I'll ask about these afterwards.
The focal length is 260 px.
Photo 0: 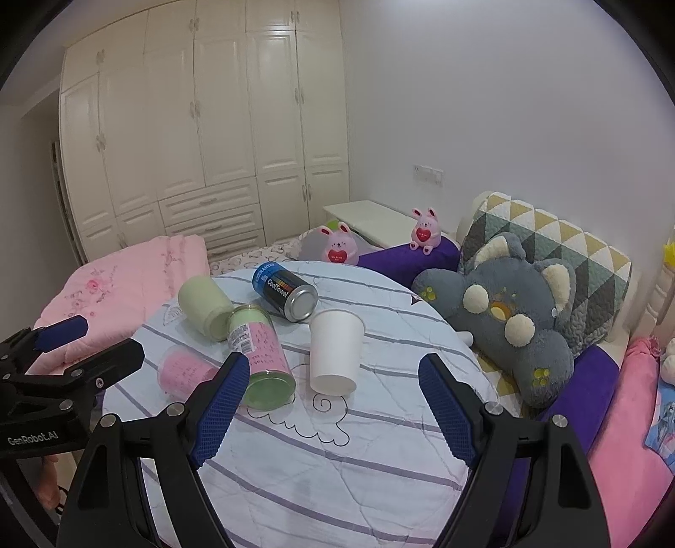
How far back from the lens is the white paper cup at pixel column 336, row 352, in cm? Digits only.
27.4
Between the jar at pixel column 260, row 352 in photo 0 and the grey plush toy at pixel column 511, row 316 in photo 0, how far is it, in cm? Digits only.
66.9
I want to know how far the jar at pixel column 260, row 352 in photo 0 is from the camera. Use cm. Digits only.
26.4
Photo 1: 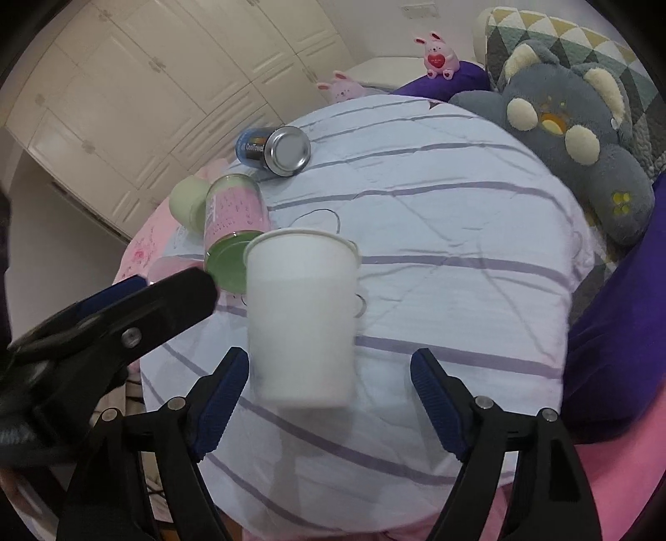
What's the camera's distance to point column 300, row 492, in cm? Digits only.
11.5
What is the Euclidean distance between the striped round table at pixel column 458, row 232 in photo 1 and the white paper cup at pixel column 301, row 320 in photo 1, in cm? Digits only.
11.5
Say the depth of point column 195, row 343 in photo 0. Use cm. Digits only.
35.8
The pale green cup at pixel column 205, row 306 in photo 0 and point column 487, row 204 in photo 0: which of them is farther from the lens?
point column 487, row 204 in photo 0
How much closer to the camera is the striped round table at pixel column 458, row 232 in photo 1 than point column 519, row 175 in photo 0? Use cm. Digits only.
61.5
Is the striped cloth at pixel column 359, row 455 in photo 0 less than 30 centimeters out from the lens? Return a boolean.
True
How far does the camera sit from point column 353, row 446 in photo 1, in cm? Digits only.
12.0
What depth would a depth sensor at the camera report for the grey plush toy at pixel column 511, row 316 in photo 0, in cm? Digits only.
60.4
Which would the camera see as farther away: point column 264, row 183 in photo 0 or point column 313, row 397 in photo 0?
point column 264, row 183 in photo 0
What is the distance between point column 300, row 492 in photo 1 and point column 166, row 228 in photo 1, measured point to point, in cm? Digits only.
118.8
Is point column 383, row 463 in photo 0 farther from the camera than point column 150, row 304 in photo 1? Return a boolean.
True
